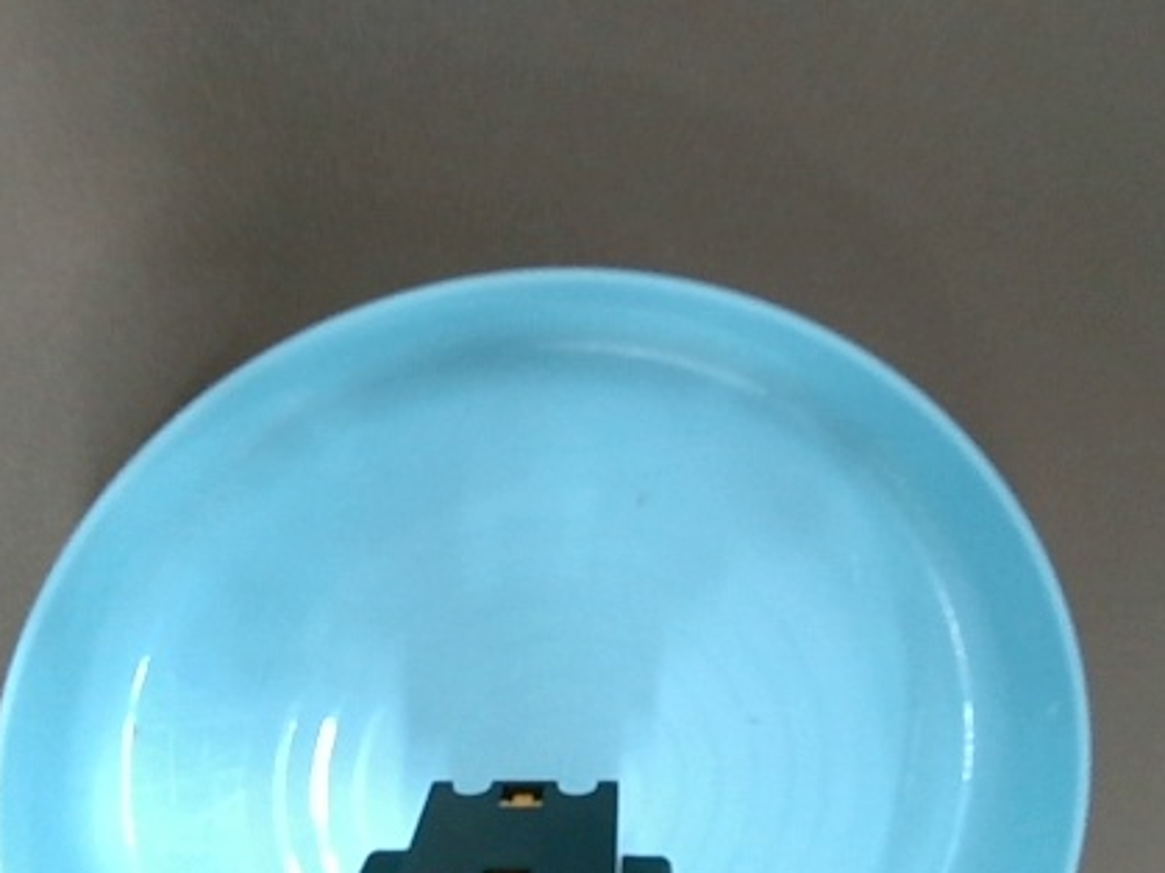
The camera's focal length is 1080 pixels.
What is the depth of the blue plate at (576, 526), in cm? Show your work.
Physical size ~ 17.4 cm
Opposite edges: (23, 642), (1077, 663)
Apparent size = sqrt((1077 - 23)**2 + (663 - 642)**2) = 1054 px
Depth = focal length * physical size / apparent size = 1080 * 17.4 / 1054 = 17.8 cm
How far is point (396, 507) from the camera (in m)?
0.18
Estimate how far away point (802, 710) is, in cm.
20.0
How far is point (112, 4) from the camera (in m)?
0.17
